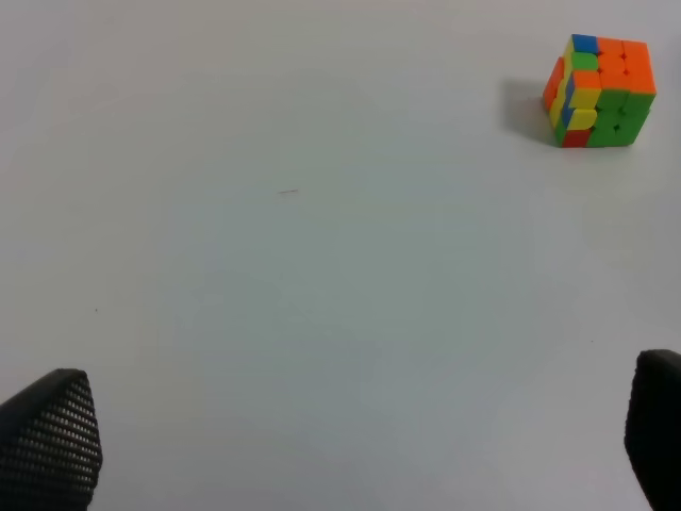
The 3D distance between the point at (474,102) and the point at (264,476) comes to 321 millimeters.
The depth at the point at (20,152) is 459 millimeters.
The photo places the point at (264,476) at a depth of 344 millimeters.
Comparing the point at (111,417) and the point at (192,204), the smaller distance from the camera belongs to the point at (111,417).
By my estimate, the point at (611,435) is 365 millimeters from the camera.
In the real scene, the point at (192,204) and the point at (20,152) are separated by 130 millimeters, point to point.
